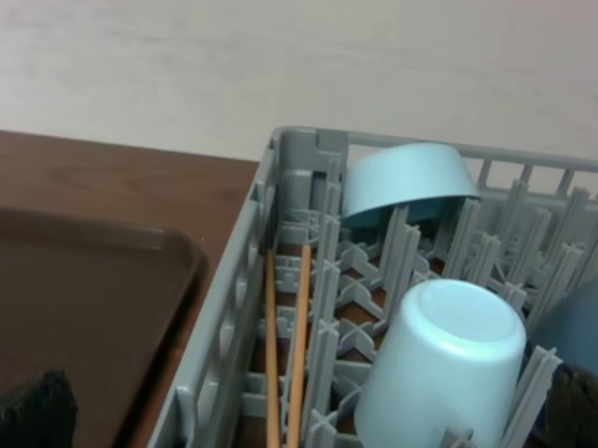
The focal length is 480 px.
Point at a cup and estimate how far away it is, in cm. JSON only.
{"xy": [440, 385], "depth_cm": 20.5}
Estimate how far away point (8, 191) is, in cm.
49.8
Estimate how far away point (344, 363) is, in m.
0.305
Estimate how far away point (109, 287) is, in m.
0.377
